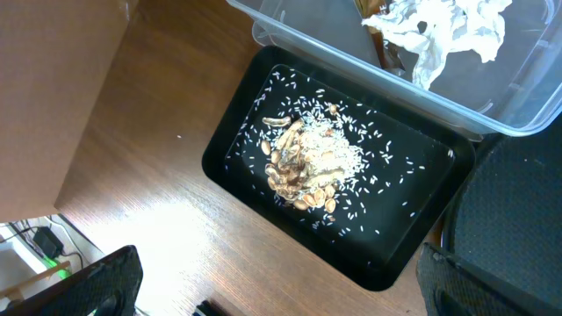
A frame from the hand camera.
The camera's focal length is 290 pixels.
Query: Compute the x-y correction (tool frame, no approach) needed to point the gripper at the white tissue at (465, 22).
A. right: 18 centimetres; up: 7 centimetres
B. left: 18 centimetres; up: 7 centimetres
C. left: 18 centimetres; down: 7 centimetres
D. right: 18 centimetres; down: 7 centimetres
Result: A
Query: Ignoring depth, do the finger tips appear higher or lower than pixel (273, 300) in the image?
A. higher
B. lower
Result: A
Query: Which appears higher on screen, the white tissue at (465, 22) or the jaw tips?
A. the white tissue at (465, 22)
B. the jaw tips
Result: A
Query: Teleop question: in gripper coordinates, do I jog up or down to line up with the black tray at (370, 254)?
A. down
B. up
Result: A
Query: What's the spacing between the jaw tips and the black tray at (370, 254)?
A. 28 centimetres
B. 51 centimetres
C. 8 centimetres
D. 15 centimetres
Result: A
